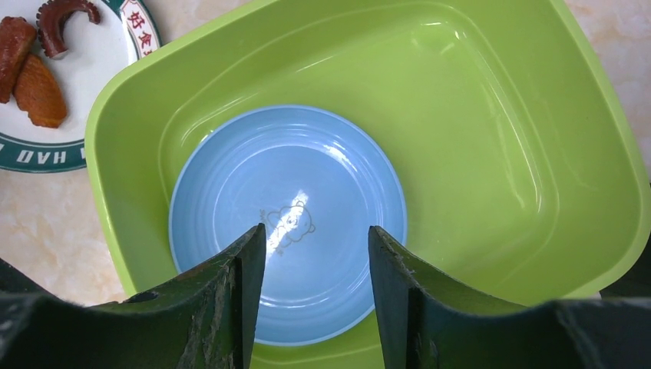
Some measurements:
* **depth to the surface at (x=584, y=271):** 23 centimetres
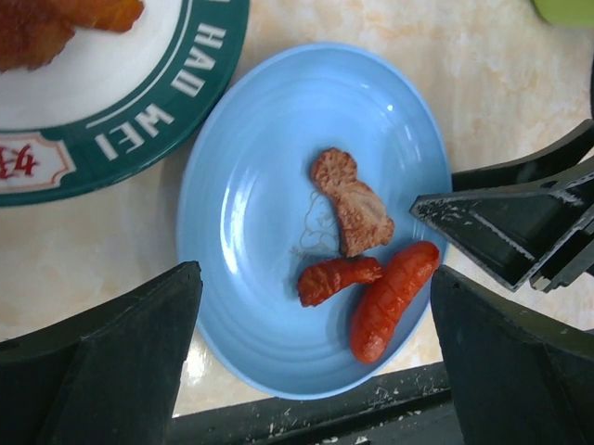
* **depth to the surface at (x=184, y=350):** 13 centimetres
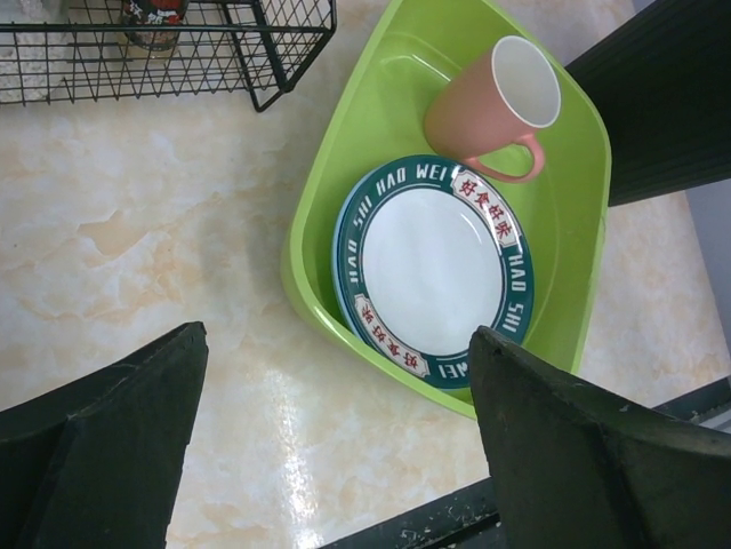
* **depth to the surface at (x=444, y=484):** 43 centimetres
